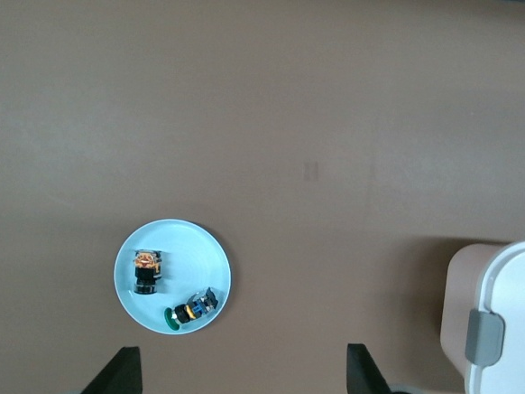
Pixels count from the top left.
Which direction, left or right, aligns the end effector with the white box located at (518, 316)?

The answer is right.

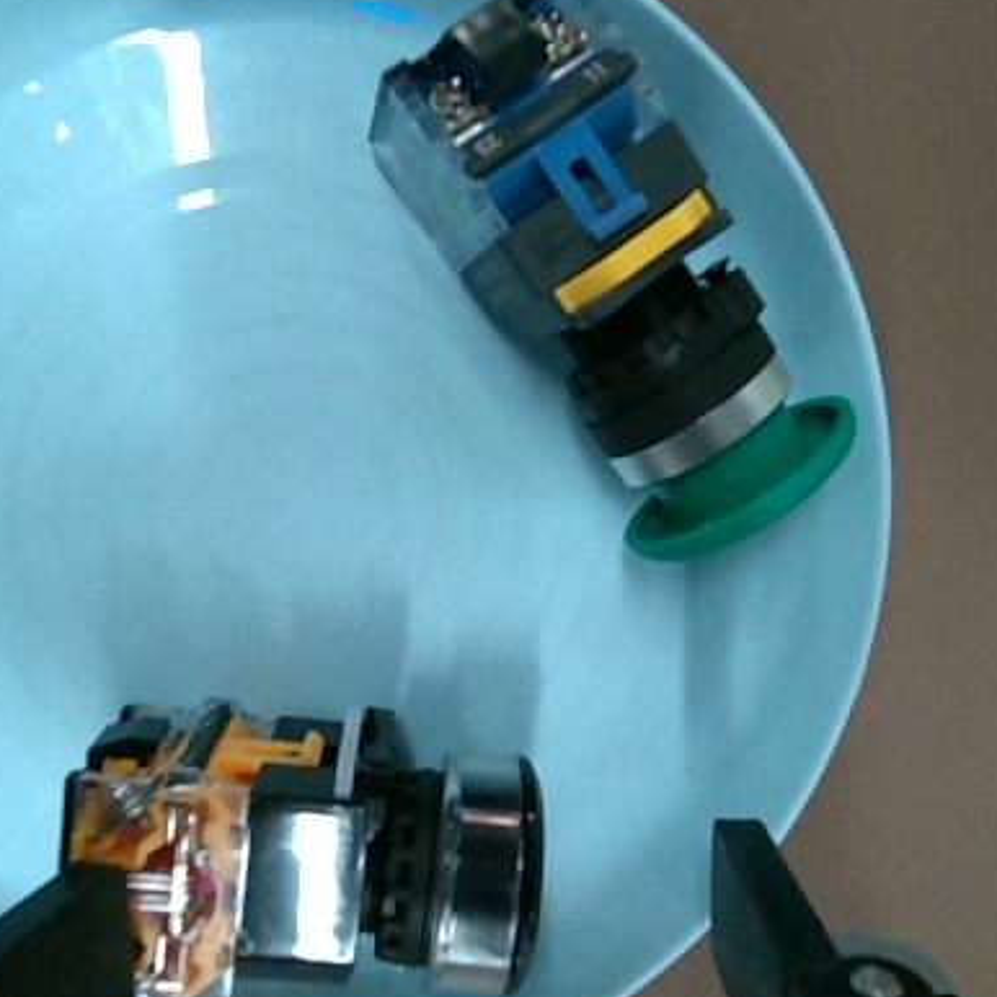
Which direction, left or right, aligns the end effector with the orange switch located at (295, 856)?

The answer is left.

